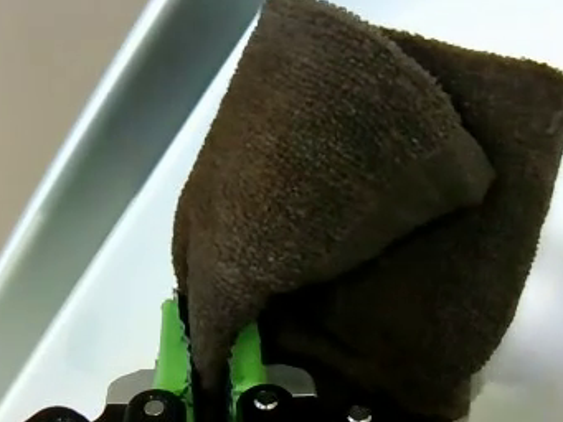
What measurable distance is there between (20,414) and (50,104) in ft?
0.372

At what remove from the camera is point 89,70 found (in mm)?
188

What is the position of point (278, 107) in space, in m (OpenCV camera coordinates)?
(0.000, -0.020, 0.115)

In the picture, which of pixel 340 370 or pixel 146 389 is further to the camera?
pixel 340 370

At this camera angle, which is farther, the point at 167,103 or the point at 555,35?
the point at 167,103

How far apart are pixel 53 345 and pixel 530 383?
0.149 meters

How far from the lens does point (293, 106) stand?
114 mm

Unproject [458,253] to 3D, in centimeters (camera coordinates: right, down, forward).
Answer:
(3.7, 0.9, 12.5)

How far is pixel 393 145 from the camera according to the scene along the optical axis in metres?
0.110

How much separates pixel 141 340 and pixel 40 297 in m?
0.035

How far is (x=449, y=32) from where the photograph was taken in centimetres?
15.1

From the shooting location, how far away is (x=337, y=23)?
0.110 meters

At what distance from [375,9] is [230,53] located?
0.142 feet

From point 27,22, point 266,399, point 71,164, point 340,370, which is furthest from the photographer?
point 27,22

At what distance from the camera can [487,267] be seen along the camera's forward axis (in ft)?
0.407

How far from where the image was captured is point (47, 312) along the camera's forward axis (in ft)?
0.612

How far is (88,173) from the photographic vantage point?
165mm

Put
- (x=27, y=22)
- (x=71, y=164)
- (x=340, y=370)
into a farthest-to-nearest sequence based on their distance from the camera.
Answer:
(x=27, y=22) > (x=71, y=164) > (x=340, y=370)

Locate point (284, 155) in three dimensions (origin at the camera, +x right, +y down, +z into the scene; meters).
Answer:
(0.001, -0.010, 0.114)

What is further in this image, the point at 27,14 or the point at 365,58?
the point at 27,14

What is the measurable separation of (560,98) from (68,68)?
6.01 inches

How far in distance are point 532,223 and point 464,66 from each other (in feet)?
0.116

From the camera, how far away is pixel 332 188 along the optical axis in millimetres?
113
